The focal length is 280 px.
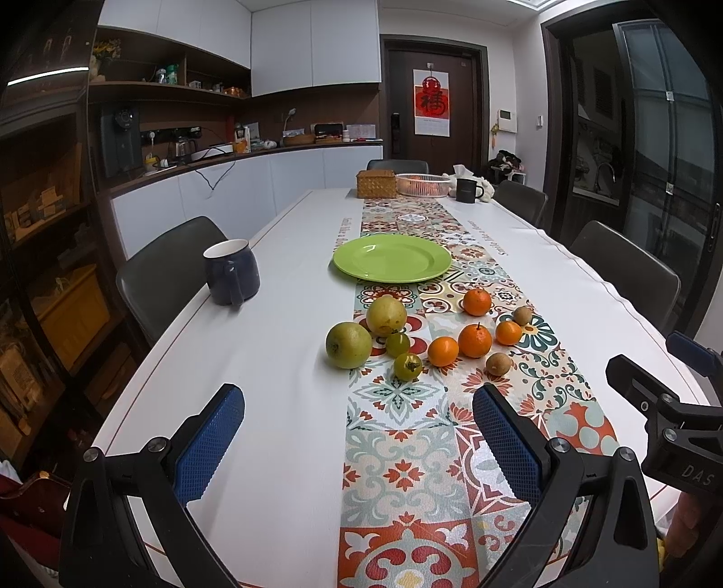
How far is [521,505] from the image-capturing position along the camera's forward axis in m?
0.151

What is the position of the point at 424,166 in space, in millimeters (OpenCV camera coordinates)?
(383, -813, 1428)

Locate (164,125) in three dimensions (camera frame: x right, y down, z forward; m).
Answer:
(-1.177, -1.105, 1.107)

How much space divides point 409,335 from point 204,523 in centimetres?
30.4

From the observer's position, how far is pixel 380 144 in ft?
6.031

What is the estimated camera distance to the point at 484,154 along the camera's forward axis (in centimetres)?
202.2

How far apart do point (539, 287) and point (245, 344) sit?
49.6cm

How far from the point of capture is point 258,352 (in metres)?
0.324

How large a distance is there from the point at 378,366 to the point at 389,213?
0.646 m

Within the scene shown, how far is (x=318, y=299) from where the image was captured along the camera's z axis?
0.420m

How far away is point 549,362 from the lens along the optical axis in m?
0.279

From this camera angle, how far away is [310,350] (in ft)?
1.068

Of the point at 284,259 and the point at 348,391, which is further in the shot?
the point at 284,259

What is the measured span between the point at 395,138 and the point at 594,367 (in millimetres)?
2491

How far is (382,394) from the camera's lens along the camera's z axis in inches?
10.52

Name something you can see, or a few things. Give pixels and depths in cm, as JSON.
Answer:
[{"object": "long white table", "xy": [280, 317], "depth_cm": 38.4}, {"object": "empty round lime-green plate", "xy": [392, 258], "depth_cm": 52.8}, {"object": "dark blue ceramic mug", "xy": [232, 272], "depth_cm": 36.4}]

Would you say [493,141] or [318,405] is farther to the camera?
[493,141]

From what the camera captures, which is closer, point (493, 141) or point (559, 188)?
point (559, 188)
